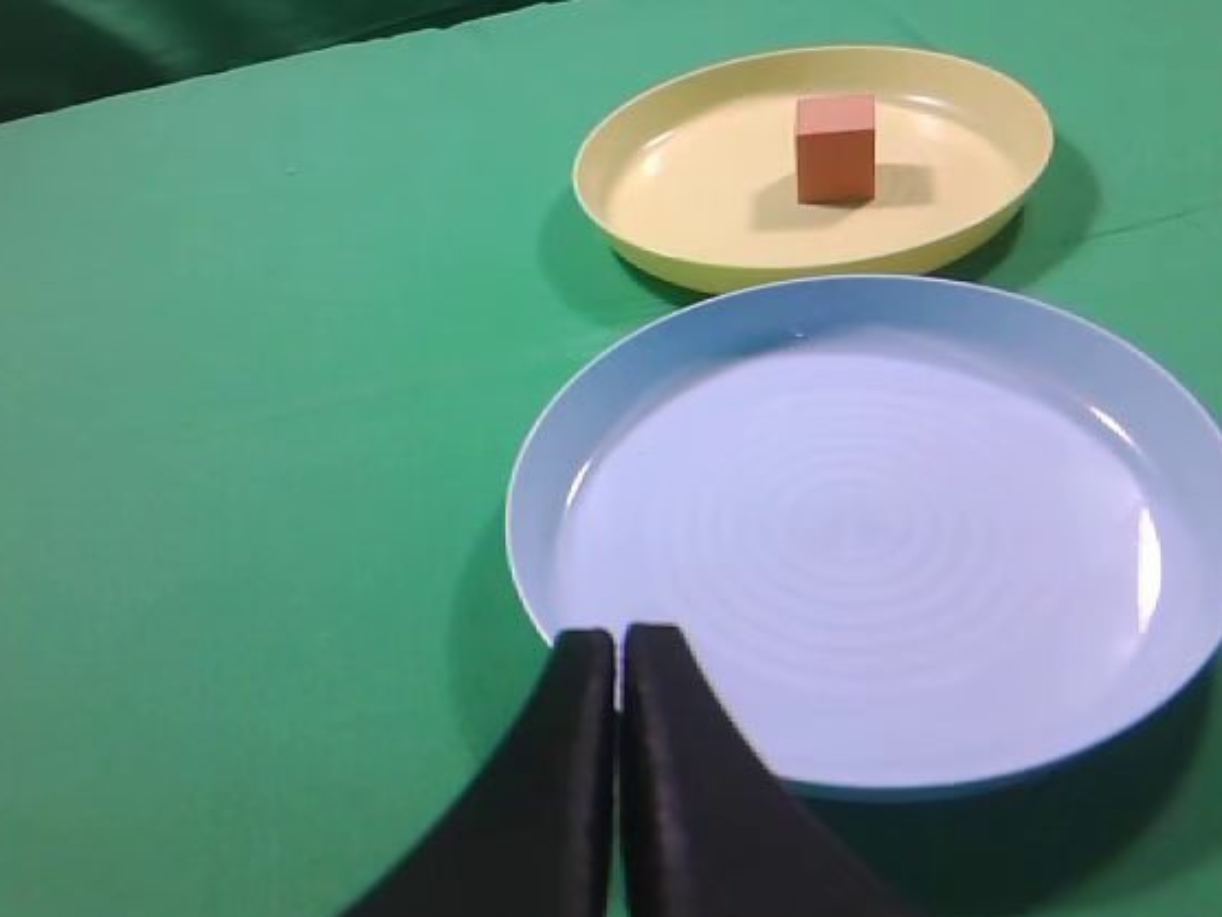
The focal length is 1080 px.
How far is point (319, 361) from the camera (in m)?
0.432
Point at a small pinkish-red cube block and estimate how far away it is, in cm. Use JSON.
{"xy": [838, 146], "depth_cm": 45.0}
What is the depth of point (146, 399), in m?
0.428
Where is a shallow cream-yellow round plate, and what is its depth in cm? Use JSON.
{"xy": [669, 150], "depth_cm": 51.5}
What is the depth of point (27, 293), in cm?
50.9
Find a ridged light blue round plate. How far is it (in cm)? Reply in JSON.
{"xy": [882, 526], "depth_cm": 31.7}
